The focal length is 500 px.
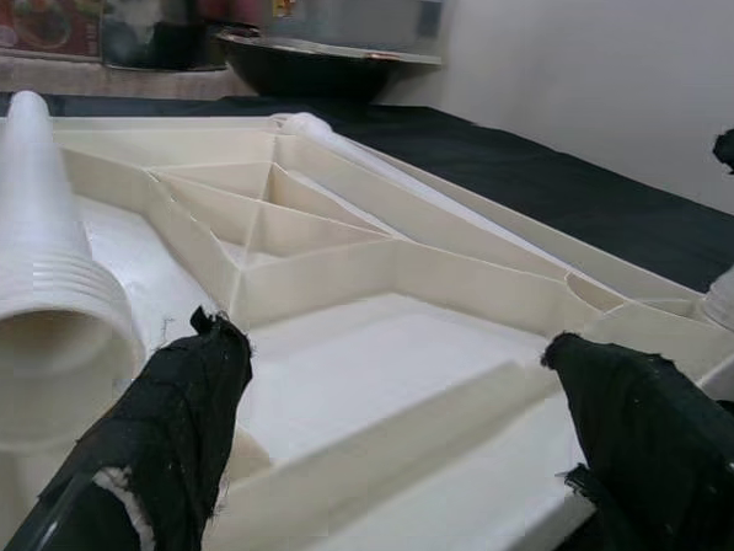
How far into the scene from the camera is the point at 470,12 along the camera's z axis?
2.945 ft

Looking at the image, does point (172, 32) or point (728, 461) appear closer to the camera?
point (728, 461)

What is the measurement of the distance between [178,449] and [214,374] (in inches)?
0.70

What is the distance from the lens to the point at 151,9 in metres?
0.954

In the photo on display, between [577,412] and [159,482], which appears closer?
[159,482]

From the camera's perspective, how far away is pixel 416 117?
0.895 metres

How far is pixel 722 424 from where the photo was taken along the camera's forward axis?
0.212 feet

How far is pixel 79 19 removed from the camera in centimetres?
91.8

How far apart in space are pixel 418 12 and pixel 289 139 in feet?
1.782

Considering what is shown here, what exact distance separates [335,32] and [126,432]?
89.0cm

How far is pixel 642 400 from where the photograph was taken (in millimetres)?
74

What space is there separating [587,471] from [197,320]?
2.99 inches

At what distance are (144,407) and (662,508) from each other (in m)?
0.070

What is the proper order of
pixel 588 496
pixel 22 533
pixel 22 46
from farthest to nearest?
pixel 22 46 → pixel 588 496 → pixel 22 533

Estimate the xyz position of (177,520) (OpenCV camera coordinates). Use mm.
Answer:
(-25, 33, 67)

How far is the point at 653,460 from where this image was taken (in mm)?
70

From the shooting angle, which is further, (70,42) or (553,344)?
(70,42)

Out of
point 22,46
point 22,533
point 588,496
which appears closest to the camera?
point 22,533

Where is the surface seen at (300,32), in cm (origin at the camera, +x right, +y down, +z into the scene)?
(-11.4, -42.0, 87.9)

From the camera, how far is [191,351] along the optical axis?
0.081 metres

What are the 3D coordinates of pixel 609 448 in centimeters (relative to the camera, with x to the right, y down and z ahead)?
(3.9, 2.8, 8.0)

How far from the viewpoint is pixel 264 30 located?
94.8 cm

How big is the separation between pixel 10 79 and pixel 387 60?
2.160 ft
